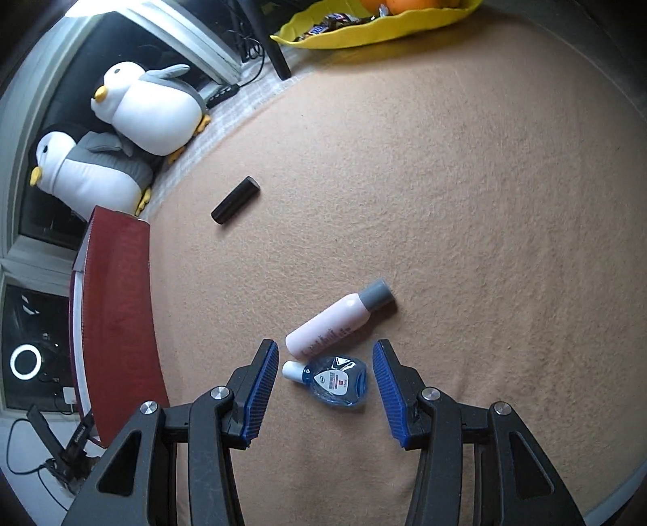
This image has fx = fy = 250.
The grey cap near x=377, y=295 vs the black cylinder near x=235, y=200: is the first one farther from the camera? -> No.
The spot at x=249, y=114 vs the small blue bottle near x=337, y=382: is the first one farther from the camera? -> Yes.
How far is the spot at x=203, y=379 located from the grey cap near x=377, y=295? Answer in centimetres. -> 18.3 cm
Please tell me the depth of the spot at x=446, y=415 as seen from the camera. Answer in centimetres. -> Looks like 6.3 cm.
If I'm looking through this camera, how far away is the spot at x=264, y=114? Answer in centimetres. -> It's about 23.8 cm away.
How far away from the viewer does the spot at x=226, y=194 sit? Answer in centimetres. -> Looks like 23.4 cm.
